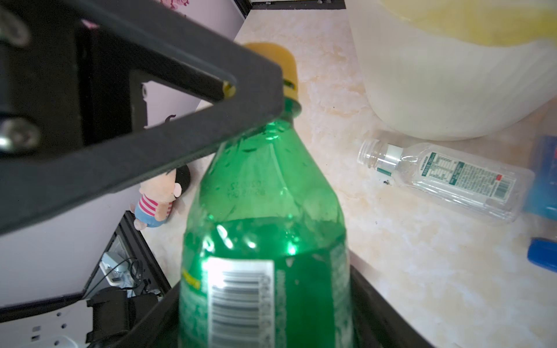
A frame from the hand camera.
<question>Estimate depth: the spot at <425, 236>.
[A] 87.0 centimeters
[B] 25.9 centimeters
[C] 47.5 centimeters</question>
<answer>B</answer>
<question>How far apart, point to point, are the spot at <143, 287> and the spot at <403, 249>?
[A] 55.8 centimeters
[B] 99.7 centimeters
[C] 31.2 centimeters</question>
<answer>A</answer>
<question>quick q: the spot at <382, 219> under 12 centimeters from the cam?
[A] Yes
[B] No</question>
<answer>B</answer>
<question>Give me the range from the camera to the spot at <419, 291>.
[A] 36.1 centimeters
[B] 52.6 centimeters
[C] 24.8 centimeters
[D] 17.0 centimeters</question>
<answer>C</answer>
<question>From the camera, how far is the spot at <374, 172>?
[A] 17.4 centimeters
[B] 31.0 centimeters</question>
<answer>B</answer>
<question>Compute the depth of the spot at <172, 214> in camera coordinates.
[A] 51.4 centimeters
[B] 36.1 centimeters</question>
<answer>A</answer>
